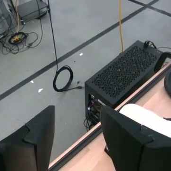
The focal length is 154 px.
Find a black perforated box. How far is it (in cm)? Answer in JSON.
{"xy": [126, 71], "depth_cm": 102.5}
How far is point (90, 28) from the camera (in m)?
2.33
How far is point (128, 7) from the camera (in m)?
2.54
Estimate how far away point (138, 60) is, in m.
1.06
